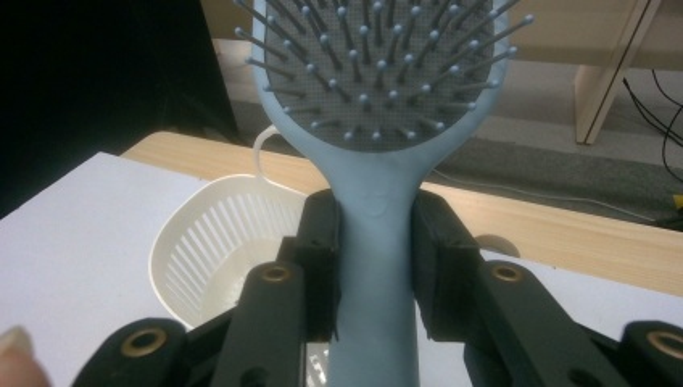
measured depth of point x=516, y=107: 1755mm
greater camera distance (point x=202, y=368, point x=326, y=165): point x=326, y=165
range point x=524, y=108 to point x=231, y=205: 1817mm
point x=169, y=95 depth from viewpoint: 1430mm
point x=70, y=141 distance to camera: 1076mm
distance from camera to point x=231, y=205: 287mm
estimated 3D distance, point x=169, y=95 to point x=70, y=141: 448mm
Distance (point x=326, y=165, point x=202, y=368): 53mm
